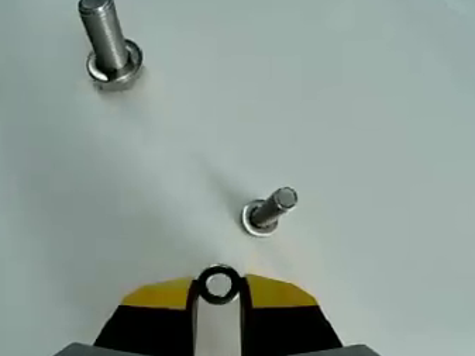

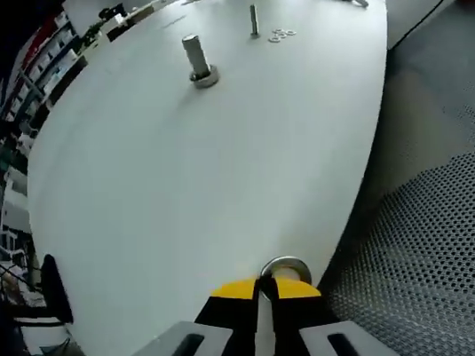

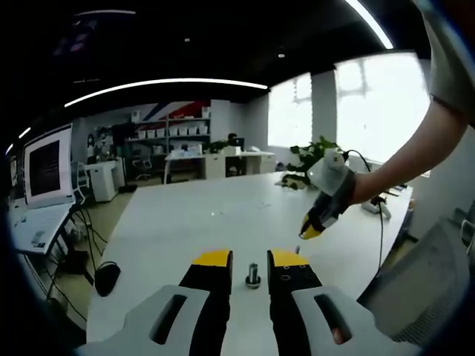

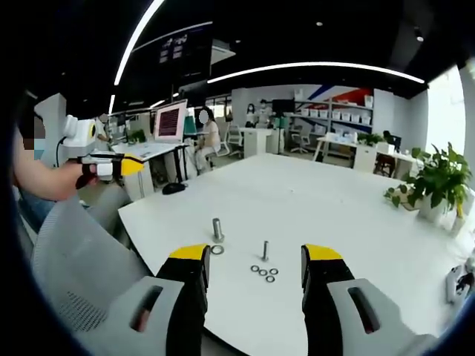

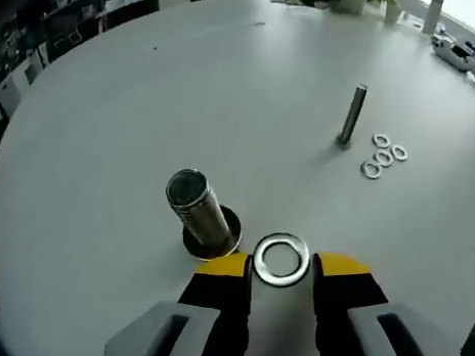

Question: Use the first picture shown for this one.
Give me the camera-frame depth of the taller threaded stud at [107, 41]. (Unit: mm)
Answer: 141 millimeters

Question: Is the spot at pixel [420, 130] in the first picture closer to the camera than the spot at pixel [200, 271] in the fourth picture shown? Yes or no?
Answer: no

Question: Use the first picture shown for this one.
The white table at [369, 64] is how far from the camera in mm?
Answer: 213 millimeters

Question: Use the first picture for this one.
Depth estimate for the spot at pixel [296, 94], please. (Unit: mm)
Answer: 194 millimeters

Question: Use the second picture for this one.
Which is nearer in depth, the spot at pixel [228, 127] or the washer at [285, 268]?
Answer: the washer at [285, 268]

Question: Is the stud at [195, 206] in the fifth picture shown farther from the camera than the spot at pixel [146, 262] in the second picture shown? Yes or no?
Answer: no

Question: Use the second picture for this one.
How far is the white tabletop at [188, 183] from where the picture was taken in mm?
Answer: 158 millimeters

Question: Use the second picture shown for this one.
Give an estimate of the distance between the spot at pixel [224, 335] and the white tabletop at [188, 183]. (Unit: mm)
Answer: 125 millimeters

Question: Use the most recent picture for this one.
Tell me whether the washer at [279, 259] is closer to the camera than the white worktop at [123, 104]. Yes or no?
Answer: yes

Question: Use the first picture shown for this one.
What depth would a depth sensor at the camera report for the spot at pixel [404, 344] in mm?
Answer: 156 millimeters

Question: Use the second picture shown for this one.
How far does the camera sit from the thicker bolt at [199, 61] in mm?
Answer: 177 millimeters

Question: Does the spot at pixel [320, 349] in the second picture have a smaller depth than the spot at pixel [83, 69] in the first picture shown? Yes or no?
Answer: yes

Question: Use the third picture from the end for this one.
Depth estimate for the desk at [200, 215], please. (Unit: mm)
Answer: 653 millimeters

